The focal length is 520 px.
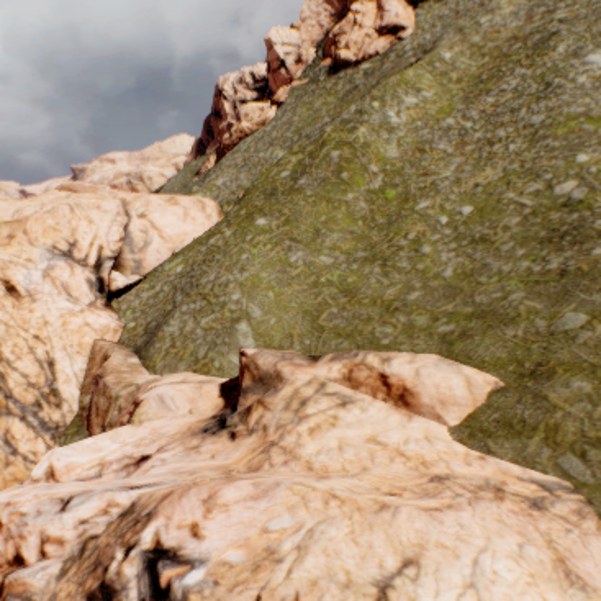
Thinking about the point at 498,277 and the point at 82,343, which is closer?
the point at 498,277

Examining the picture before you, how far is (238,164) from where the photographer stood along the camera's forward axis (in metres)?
71.0

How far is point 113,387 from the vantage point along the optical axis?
92.7 ft

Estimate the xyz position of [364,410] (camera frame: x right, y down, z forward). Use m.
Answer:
(2.41, 4.28, 19.94)

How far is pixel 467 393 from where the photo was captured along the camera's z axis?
767 inches

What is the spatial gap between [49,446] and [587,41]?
50312 mm

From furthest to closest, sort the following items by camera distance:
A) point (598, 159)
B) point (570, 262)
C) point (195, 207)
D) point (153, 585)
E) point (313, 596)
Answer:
point (195, 207)
point (598, 159)
point (570, 262)
point (153, 585)
point (313, 596)

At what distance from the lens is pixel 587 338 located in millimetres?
20004

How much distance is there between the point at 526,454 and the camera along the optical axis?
16.3 meters

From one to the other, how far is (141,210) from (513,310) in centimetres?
3242

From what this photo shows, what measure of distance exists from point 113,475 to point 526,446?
15043 millimetres

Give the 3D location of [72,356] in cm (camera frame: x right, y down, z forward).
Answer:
(-1480, 371, 3307)

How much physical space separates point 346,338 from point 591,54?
32890mm

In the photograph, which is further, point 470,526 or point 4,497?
point 4,497

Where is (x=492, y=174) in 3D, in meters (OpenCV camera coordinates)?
(12.88, -8.33, 37.12)

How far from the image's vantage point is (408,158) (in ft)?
140

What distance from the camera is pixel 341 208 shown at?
130 ft

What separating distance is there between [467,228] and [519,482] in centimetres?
2081

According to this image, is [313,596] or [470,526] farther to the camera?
[470,526]

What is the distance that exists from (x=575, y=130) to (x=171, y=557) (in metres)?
37.1

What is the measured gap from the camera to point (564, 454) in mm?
15683

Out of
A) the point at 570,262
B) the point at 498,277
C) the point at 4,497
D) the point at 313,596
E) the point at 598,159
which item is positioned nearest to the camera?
the point at 313,596

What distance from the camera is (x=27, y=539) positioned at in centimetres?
1340
